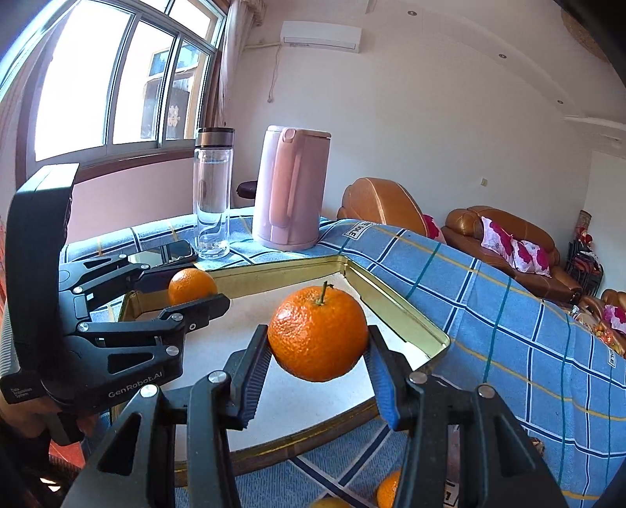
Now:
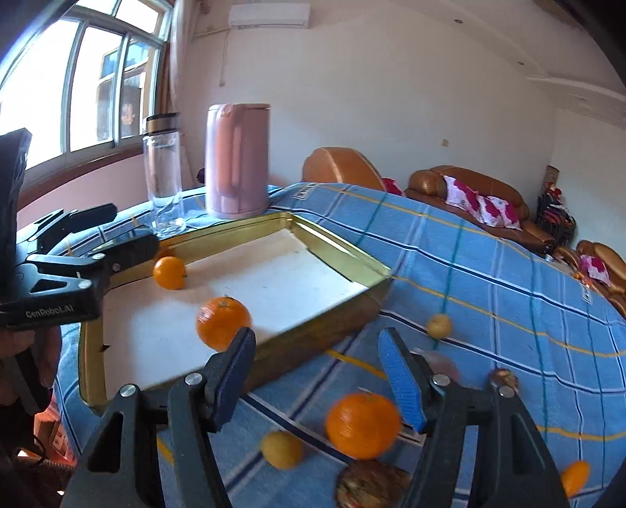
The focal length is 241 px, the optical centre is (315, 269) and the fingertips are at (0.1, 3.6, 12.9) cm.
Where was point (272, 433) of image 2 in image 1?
[321, 499]
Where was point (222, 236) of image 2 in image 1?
[274, 274]
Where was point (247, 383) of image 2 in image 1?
[297, 445]
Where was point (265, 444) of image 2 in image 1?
[312, 506]
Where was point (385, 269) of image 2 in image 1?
[444, 336]
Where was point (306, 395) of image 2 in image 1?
[356, 460]
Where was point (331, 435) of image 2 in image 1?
[380, 502]
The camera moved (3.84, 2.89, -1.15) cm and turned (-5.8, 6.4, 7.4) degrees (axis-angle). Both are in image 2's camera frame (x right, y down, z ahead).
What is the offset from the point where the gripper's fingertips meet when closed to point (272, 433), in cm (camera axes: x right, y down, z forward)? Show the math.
Same point in image 1: (321, 499)
Lens distortion: too large to triangulate
Depth ≈ 12.1 cm
Right of the camera ≈ -2.7 cm
Down from the camera ≈ 10.1 cm
Offset = (right, down, depth) - fingertips = (-2.7, 10.1, 12.1) - (0.1, 3.6, 12.9) = (-2.8, 6.5, -0.8) cm
Between the fingers? no
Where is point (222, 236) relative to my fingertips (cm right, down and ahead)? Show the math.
Same point in image 1: (274, 274)
Lens distortion: too large to triangulate
Depth ≈ 29.8 cm
Right of the camera ≈ -12.3 cm
Down from the camera ≈ -4.3 cm
Offset = (right, down, depth) - fingertips = (-12.3, -4.3, 29.8) - (0.1, 3.6, 12.9) = (-12.4, -7.9, 16.9) cm
Between the fingers? no
